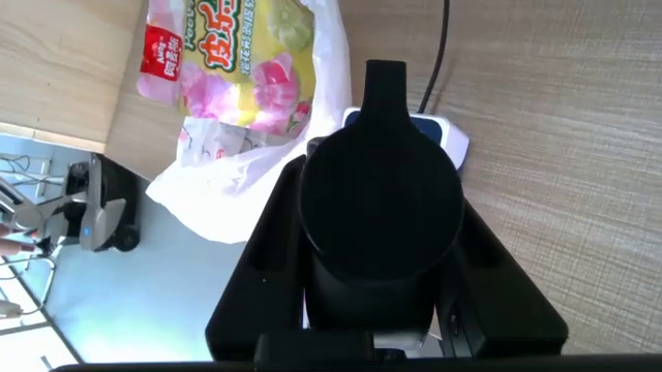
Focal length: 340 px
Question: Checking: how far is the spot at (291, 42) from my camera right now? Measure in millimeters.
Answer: roughly 342 mm

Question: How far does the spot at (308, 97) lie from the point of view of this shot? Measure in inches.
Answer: roughly 14 in

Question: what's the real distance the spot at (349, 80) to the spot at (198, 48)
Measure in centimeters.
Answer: roughly 14 cm

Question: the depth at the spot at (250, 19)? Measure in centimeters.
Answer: roughly 32 cm

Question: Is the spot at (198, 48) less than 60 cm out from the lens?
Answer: yes

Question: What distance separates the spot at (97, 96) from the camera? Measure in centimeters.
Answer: roughly 65 cm

